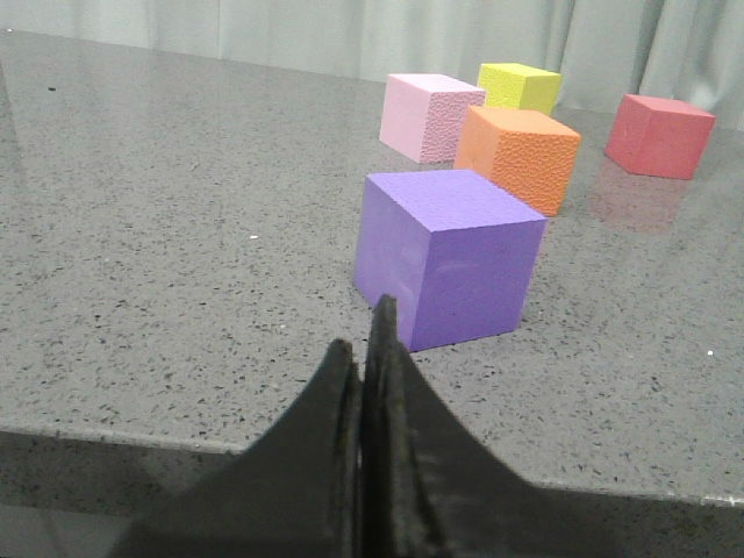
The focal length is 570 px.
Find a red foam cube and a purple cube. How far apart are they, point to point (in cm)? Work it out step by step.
Red foam cube: at (659, 134), depth ≈ 50.9 cm
Purple cube: at (448, 244), depth ≈ 22.6 cm
Difference across the image ≈ 24.6 cm
Depth difference = 50.9 − 22.6 = 28.3 cm
Straight-line distance = √(difference across the image² + depth difference²) = √(24.6² + 28.3²) = 37.5 cm
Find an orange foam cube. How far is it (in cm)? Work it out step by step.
Pixel: (523, 150)
Edge pixels: (465, 123), (568, 177)
Apparent size = √((568 − 465)² + (177 − 123)²) = 116 px
True size ≈ 8.1 cm
Distance = focal length × true size / apparent size = 570 × 8.1 / 116 = 39.8 cm
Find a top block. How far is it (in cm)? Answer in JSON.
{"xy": [424, 107], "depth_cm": 45.8}
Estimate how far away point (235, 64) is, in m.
0.736
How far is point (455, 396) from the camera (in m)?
0.224
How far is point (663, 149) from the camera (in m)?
0.516
